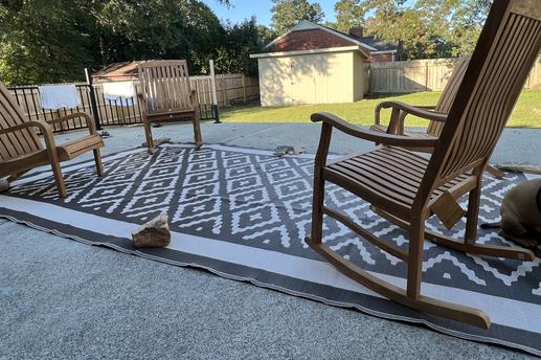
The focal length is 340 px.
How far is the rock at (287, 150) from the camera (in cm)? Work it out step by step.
Edges: (273, 151), (305, 149)
Actual size ~ 37.7 cm
Size in pixels = sqrt((305 - 273)**2 + (151 - 149)**2) = 32 px
Distance from the camera = focal length * actual size / size in pixels = 340 * 37.7 / 32 = 400.6 cm
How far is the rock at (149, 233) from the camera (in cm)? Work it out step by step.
Edges: (131, 235), (171, 235)
Actual size ~ 21.5 cm
Size in pixels = 171 - 131 = 40 px
Distance from the camera = focal length * actual size / size in pixels = 340 * 21.5 / 40 = 182.8 cm
